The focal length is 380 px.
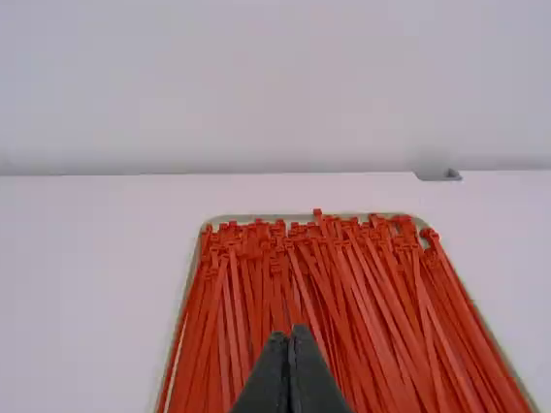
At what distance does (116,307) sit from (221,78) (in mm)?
328

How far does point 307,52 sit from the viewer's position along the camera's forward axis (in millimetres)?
505

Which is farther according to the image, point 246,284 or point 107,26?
point 107,26

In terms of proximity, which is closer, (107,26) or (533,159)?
(107,26)

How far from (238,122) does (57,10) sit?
25.9 cm

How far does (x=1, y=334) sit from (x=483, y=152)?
64.3 centimetres

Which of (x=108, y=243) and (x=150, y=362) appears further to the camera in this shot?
(x=108, y=243)

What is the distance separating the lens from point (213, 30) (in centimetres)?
49.1

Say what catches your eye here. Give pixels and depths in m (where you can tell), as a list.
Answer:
- white table (66, 294): 0.357 m
- tray (250, 216): 0.451 m
- small grey bracket (438, 176)

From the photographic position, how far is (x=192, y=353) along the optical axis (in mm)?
291

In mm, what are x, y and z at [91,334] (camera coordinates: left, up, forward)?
(153, -107, 317)

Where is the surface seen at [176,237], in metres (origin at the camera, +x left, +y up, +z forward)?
(0.112, -0.035, 0.430)

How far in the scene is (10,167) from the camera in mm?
578

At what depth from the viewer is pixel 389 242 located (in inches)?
15.68

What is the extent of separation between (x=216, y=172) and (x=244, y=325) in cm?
32.1

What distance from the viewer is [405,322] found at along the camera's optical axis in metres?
0.308

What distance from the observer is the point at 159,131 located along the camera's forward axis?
557 millimetres

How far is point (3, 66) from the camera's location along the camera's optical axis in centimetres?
50.5
